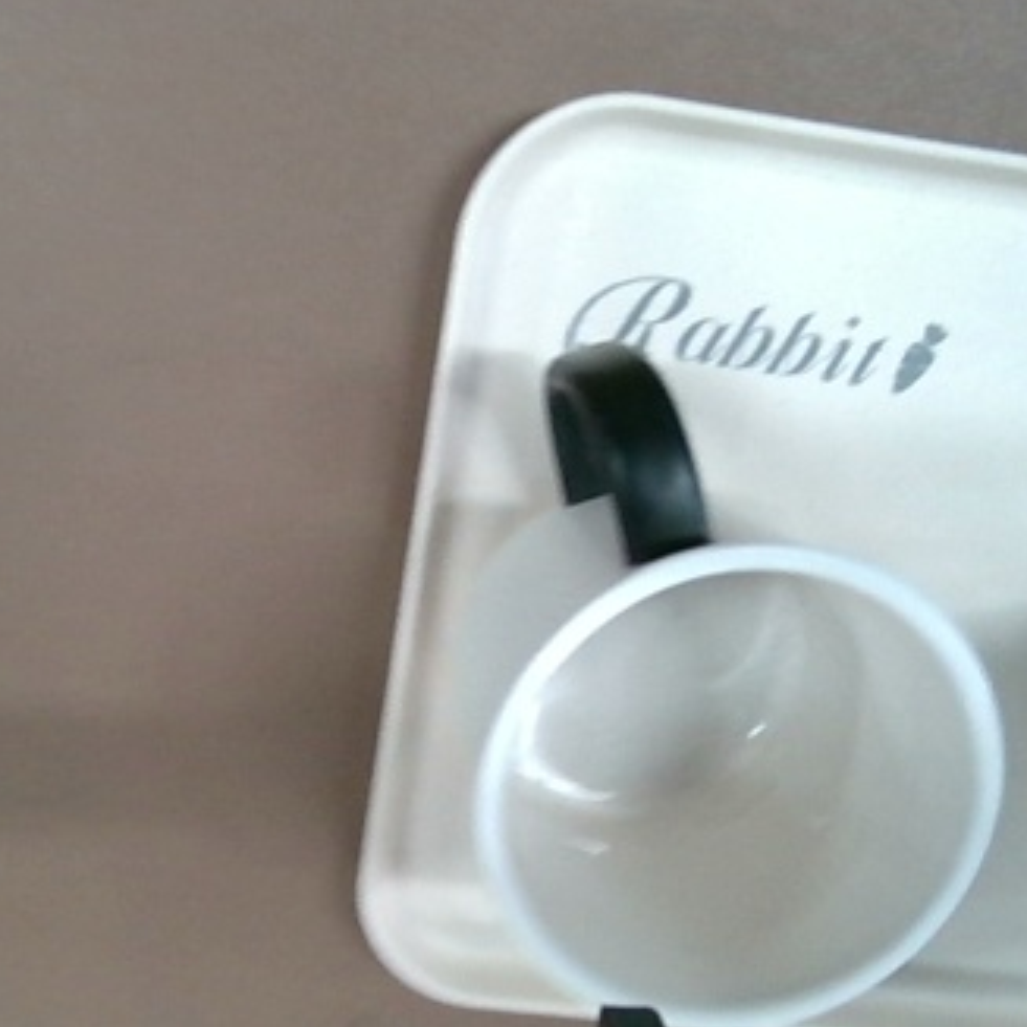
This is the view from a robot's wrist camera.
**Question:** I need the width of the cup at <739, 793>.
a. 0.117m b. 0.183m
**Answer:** a

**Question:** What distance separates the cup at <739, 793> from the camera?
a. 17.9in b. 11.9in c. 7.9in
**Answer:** b

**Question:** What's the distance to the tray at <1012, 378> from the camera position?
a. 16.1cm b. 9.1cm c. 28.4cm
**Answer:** c

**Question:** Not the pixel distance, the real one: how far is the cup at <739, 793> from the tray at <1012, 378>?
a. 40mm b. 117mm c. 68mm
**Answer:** b

